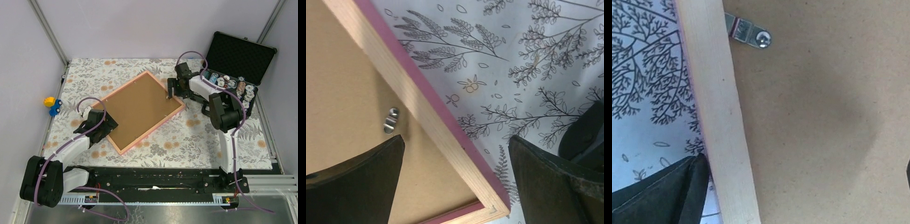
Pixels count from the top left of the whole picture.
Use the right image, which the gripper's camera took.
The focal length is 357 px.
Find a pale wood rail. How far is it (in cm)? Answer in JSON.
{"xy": [711, 119], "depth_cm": 14.1}
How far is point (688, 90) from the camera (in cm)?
14.3
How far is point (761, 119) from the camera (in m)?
0.16
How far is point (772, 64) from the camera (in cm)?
15.5
